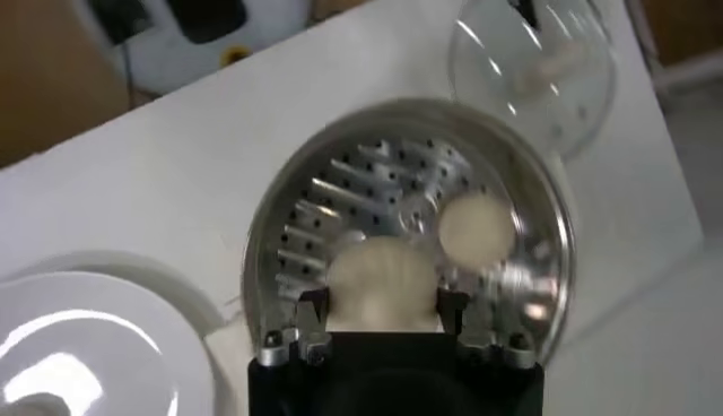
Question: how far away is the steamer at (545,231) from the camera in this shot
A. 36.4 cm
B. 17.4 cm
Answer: A

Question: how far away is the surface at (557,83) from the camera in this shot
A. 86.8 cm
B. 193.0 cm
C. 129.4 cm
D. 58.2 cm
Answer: D

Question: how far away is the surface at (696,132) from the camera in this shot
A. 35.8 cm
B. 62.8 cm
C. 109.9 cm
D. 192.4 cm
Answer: C

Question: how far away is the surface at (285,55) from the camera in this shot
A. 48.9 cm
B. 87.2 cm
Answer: A

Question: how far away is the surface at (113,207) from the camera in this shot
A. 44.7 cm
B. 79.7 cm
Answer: A

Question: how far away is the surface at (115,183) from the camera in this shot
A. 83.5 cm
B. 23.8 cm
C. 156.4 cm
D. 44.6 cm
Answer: D

